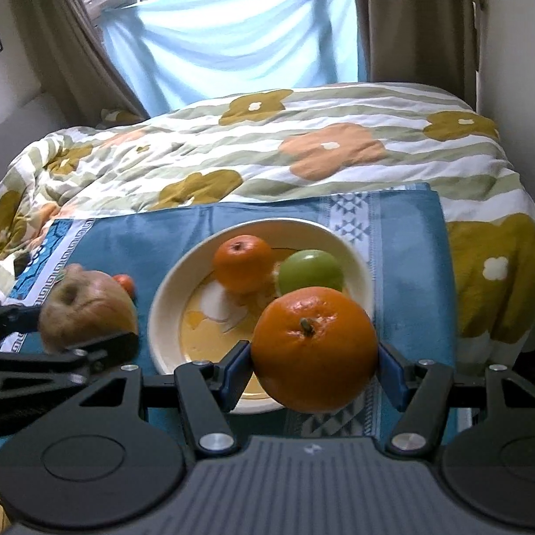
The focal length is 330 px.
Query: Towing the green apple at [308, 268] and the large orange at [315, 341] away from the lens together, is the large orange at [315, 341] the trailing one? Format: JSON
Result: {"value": "yes"}
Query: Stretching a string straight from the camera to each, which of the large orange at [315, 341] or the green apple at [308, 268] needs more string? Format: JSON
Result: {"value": "the green apple"}
